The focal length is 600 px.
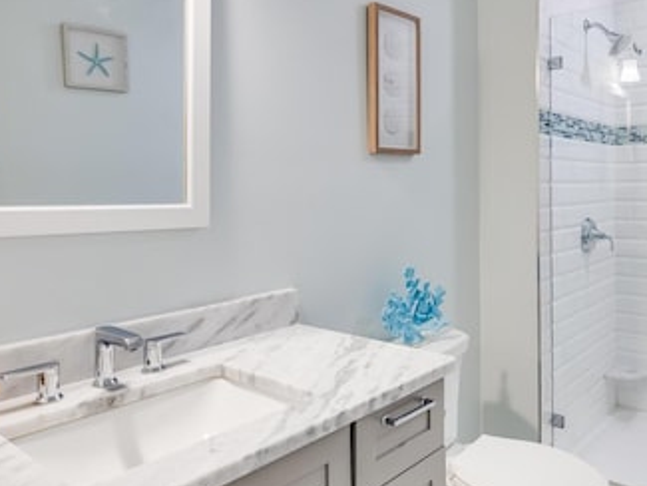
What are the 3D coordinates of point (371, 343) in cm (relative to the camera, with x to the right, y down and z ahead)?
(12, 24, 147)

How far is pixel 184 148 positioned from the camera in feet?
4.82

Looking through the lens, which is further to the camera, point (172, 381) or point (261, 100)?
point (261, 100)

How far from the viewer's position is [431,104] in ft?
7.03

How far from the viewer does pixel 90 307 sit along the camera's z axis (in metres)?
1.37

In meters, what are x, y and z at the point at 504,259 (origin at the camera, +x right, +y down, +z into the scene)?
(0.74, 0.07, 2.36)

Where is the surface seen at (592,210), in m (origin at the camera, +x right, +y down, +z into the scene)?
(1.22, -0.15, 2.54)

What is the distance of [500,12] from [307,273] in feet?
4.46

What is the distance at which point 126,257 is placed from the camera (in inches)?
55.5

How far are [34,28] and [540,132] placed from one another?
1.71 meters

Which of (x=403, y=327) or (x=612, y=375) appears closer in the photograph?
(x=403, y=327)

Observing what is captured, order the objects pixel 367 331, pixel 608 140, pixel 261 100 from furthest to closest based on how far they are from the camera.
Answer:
pixel 608 140 > pixel 367 331 > pixel 261 100

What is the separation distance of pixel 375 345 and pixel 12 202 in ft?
2.61

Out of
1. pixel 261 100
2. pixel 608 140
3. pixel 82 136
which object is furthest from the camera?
pixel 608 140

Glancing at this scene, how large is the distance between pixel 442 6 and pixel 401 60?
1.27 feet

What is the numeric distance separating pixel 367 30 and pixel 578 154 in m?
1.17

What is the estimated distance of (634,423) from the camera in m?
2.63

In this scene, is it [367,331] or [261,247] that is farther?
[367,331]

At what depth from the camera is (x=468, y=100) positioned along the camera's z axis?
7.63ft

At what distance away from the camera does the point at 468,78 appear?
2314 mm

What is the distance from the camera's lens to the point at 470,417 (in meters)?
2.41

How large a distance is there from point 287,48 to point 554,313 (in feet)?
5.01

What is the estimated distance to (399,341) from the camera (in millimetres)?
1870
